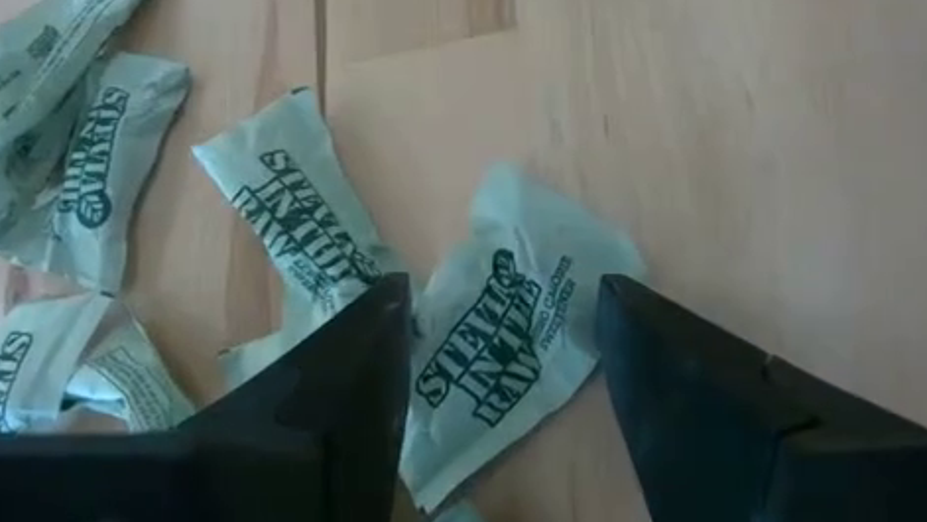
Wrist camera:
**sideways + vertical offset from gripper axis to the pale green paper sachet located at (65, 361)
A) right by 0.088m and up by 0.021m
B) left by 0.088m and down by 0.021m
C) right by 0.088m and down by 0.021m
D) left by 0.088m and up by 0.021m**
B)

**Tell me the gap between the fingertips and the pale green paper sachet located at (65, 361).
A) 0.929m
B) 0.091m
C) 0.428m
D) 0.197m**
B)

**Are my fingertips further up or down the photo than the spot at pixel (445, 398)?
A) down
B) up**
B)

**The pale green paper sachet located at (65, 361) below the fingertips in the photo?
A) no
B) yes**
B)

